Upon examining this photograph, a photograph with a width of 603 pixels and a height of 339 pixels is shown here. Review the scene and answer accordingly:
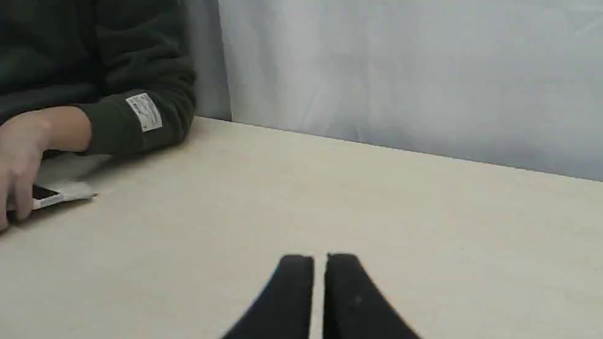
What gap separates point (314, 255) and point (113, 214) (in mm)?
266

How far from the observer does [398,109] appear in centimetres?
77.7

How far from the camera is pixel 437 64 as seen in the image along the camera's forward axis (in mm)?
712

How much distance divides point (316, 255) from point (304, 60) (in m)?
0.39

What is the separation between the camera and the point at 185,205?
2.201 ft

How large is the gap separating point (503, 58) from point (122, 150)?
1.693ft

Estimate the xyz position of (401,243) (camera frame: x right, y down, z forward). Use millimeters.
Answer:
(101, 74, 551)

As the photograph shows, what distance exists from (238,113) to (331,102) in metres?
0.20

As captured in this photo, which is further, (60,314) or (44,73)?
(44,73)

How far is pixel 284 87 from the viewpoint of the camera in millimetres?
880

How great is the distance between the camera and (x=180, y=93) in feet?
2.71

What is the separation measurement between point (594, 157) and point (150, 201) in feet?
1.77

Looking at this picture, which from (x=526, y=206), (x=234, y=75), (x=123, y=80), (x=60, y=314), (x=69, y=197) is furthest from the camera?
(x=234, y=75)

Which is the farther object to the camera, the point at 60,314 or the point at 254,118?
the point at 254,118

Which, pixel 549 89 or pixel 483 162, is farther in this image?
pixel 483 162

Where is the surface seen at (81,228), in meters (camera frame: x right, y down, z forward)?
(-0.251, 0.068, 0.631)

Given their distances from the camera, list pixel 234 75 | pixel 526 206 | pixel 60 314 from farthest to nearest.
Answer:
pixel 234 75
pixel 526 206
pixel 60 314

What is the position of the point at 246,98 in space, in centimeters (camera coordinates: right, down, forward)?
(-9.3, -12.1, 93.5)

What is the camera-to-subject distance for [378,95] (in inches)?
30.91

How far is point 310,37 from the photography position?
0.81 metres

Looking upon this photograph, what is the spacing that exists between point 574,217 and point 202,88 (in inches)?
25.82

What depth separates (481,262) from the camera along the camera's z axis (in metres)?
0.51

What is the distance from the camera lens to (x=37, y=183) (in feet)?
2.52
